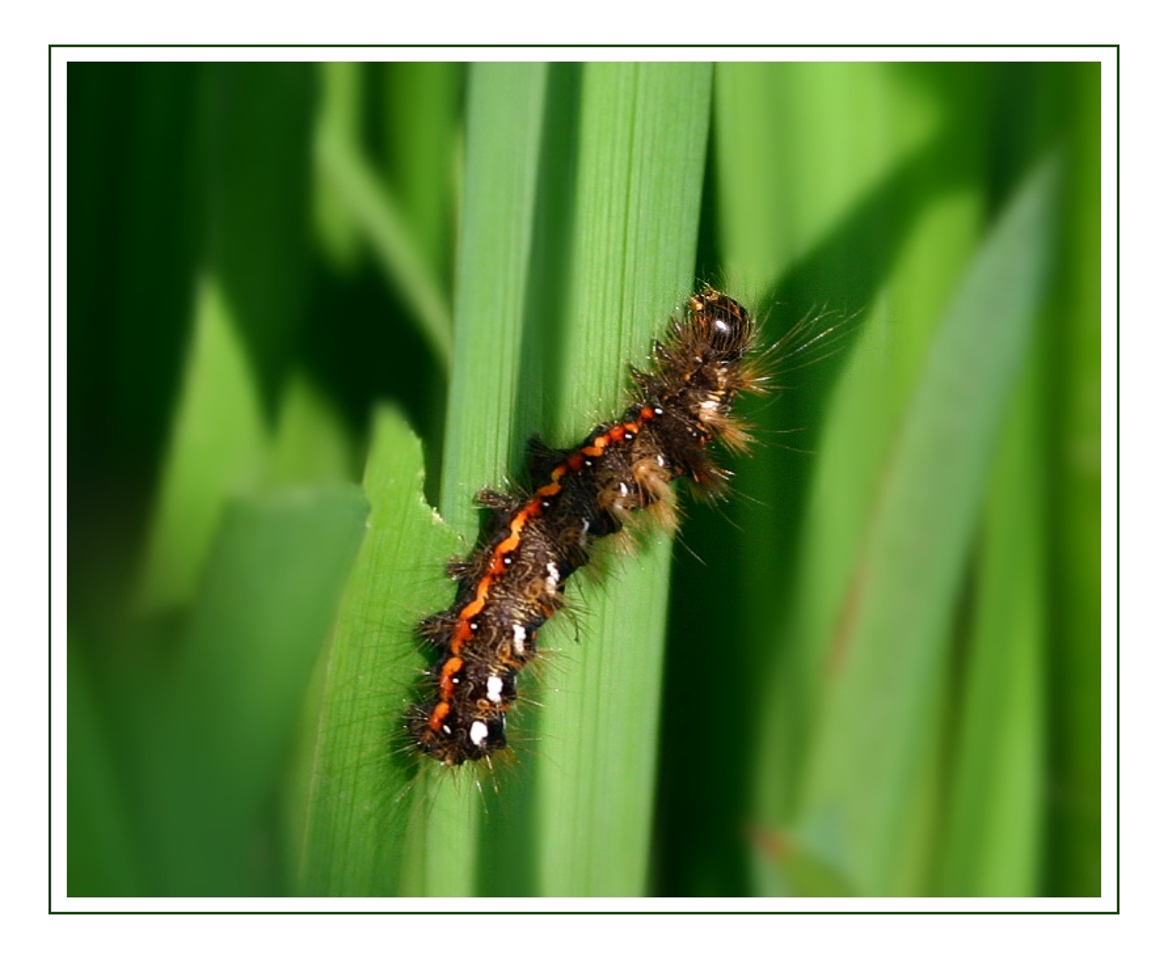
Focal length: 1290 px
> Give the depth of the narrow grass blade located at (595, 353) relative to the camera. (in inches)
The depth is 2.9 inches.
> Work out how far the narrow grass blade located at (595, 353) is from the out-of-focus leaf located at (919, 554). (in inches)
I'd say 1.0 inches.
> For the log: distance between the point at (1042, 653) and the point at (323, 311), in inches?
roughly 2.1 inches
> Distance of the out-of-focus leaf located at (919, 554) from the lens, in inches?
3.2 inches from the camera.
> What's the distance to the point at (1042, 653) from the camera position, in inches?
Roughly 3.4 inches.
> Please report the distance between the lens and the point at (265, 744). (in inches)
Depth: 3.1 inches.
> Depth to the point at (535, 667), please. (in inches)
Looks like 3.0 inches.
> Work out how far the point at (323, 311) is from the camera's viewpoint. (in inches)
I'd estimate 3.2 inches.
